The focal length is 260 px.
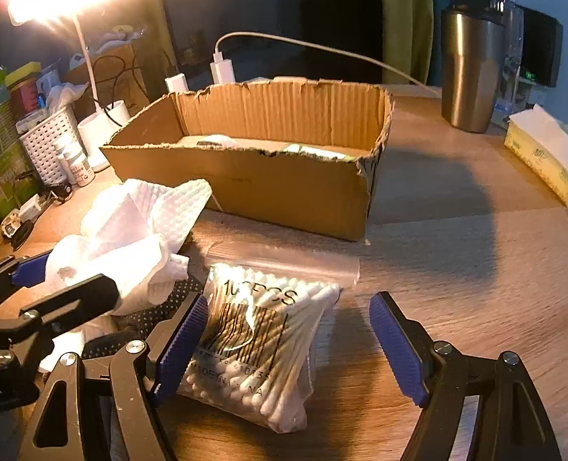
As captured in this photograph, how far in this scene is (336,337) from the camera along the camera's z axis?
4.96 inches

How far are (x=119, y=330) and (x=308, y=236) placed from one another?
13.6cm

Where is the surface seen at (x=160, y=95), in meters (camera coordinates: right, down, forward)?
(-0.264, -0.285, 0.450)

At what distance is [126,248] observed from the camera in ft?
0.41

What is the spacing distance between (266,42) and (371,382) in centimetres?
81.6

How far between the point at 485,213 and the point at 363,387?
165 mm

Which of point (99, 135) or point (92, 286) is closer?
point (92, 286)

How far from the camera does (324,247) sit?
16.9 centimetres

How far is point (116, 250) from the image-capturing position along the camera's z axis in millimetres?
123

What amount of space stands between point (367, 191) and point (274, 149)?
15.5 cm

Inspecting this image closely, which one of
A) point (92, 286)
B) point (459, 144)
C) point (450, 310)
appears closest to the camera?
point (92, 286)

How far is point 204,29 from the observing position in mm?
505

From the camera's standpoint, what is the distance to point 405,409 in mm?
92

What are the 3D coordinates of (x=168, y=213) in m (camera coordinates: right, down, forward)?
(-0.066, -0.010, 0.137)

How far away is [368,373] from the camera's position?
0.360ft

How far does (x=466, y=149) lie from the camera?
228 mm

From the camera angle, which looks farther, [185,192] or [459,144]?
[459,144]

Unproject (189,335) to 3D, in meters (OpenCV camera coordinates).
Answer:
(-0.037, 0.041, 0.091)

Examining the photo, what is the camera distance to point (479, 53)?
172mm

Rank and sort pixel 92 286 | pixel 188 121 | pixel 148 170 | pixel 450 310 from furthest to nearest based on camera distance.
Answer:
1. pixel 188 121
2. pixel 148 170
3. pixel 450 310
4. pixel 92 286

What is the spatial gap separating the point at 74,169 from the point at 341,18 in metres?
0.83

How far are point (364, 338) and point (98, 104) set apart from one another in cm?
47.8

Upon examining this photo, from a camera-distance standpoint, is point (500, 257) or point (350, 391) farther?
point (500, 257)
